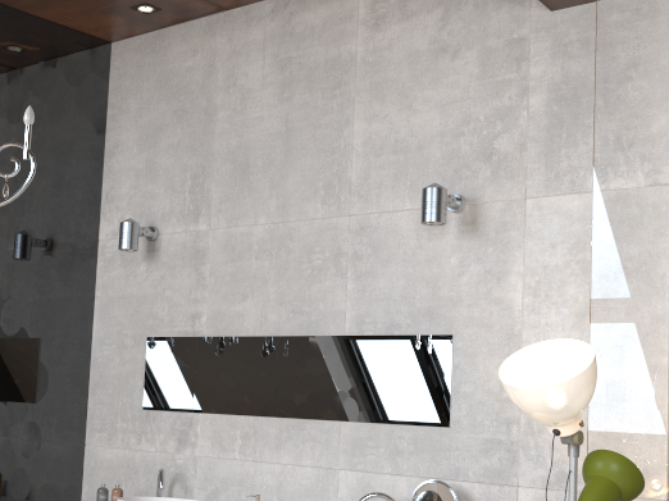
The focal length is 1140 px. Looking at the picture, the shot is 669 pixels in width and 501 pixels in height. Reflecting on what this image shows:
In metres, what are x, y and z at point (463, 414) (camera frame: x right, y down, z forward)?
(0.52, 0.66, 4.65)

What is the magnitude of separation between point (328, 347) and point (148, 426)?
4.03 ft

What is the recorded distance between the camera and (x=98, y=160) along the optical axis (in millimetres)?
6242

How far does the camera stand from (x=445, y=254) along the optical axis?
481 centimetres

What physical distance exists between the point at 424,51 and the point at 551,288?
48.2 inches

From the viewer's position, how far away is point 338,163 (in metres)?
5.23

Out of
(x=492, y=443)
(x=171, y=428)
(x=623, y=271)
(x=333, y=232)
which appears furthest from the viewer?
(x=171, y=428)

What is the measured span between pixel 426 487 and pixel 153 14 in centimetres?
288

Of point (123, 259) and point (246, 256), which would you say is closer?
point (246, 256)

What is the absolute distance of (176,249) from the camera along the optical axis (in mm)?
5814

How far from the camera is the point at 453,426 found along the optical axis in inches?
184

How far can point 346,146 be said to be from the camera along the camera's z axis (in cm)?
522

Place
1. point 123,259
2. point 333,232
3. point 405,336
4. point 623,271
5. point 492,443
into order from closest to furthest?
point 623,271
point 492,443
point 405,336
point 333,232
point 123,259

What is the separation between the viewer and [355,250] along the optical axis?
5.10 meters

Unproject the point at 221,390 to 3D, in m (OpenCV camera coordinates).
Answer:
(-0.55, 0.68, 5.47)

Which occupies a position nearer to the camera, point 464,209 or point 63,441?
point 464,209

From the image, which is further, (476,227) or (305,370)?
(305,370)

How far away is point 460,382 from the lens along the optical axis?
468 centimetres

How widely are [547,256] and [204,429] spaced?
6.40 feet

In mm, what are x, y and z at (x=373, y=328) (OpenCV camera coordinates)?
(167, 341, 4982)

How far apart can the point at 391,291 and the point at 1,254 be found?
208 centimetres

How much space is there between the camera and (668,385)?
3515mm

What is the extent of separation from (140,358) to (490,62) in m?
2.37
